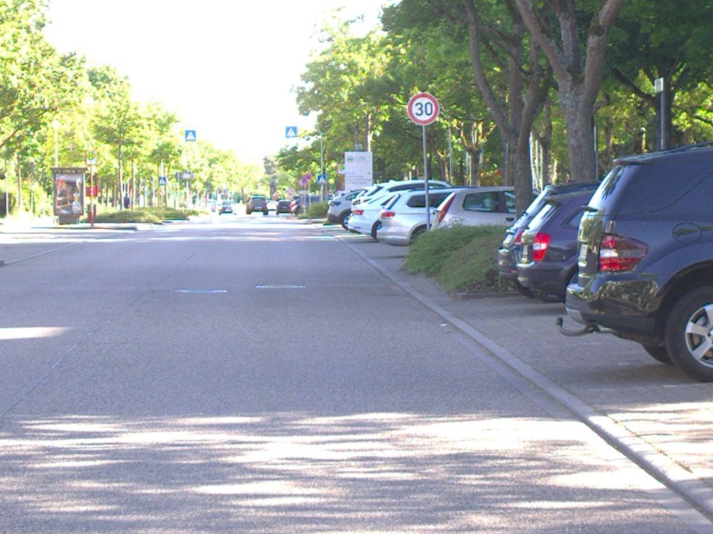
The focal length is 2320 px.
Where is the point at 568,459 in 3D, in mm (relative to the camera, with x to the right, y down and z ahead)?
(1177, 1061, 12966)

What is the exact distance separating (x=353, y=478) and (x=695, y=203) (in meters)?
5.90

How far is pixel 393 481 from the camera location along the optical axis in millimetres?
11980

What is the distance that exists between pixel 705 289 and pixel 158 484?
22.3ft

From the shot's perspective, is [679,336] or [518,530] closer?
[518,530]

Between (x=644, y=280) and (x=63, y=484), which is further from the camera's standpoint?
(x=644, y=280)

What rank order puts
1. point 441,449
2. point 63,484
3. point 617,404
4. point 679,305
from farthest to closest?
point 679,305 → point 617,404 → point 441,449 → point 63,484

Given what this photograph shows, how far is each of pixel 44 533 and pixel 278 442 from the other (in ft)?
12.0

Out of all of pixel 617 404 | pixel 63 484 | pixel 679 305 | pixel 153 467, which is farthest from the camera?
pixel 679 305

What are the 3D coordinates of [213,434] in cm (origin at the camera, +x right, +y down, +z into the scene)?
(-87, 102, 1411)

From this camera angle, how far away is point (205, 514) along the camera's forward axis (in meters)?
10.8

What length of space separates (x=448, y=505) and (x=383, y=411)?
4.49 meters

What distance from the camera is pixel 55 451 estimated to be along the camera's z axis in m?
13.3

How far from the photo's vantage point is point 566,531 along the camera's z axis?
1030 centimetres

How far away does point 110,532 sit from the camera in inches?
403

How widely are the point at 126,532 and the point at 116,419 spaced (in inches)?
190

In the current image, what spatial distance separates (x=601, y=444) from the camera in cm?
1377

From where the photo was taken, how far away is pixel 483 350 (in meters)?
21.4

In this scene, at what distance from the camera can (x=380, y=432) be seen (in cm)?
1435

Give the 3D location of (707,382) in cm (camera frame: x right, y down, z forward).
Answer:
(255, 84, 1702)

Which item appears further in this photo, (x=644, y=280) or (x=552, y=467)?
(x=644, y=280)

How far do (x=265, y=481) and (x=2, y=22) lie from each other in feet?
182

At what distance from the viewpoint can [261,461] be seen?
12.9 metres
